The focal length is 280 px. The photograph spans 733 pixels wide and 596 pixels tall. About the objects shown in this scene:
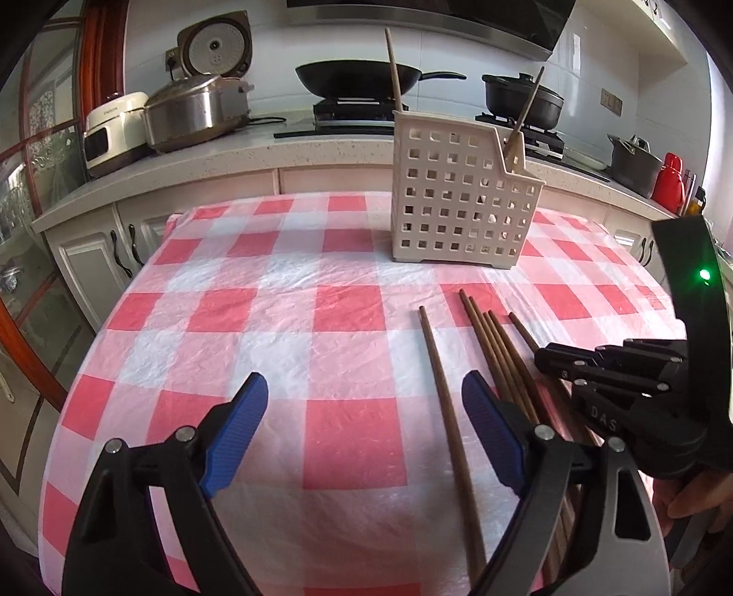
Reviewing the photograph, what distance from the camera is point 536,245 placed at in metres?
0.341

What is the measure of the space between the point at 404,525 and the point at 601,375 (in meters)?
0.136

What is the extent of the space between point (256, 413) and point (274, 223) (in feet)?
0.997

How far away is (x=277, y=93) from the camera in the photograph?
29.39 inches

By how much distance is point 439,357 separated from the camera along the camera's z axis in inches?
7.62

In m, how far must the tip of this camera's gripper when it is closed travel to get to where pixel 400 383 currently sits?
0.057

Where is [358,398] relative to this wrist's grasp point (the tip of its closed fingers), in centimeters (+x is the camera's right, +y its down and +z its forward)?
(-0.4, 2.6, 4.0)

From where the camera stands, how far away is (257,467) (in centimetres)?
13.1

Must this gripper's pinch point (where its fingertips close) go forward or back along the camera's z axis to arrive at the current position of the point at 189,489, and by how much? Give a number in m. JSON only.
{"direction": "back", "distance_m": 0.081}

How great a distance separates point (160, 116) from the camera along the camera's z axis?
428 millimetres

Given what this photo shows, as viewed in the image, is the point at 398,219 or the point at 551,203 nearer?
the point at 398,219

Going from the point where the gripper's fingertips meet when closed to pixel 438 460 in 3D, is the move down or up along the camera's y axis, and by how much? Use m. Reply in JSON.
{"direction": "down", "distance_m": 0.055}

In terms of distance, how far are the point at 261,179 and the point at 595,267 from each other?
1.774 feet

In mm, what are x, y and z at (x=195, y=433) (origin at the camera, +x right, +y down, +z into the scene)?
(-53, 41, 70)

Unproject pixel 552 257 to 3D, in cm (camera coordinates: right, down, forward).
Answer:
(25.3, -6.0, 32.0)

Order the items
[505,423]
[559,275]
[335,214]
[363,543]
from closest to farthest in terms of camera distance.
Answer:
1. [505,423]
2. [363,543]
3. [559,275]
4. [335,214]

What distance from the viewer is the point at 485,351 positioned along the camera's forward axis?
19.7cm

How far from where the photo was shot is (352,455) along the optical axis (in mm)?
141

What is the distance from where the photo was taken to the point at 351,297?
244mm

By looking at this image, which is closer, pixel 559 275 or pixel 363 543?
pixel 363 543

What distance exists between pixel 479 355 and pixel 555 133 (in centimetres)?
76.6

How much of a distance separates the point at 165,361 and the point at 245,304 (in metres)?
0.088

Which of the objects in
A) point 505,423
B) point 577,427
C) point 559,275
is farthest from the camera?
point 559,275

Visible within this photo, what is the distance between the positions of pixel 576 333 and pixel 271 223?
382 mm

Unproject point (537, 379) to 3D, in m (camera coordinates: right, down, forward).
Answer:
(0.128, 0.058, 0.177)

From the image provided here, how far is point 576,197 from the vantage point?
1.470 ft

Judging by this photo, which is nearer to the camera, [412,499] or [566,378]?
[412,499]
